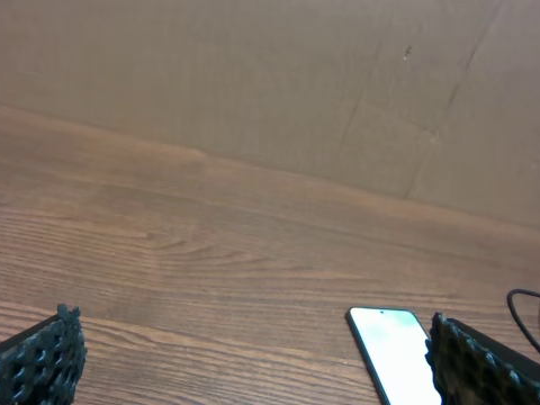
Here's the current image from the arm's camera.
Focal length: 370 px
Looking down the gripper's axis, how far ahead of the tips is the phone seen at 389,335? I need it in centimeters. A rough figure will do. I'd say 18 centimeters.
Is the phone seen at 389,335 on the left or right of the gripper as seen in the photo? Going by the photo, right.
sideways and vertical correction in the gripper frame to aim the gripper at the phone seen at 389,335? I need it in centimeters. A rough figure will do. Move 12 centimeters to the right and 19 centimeters down.
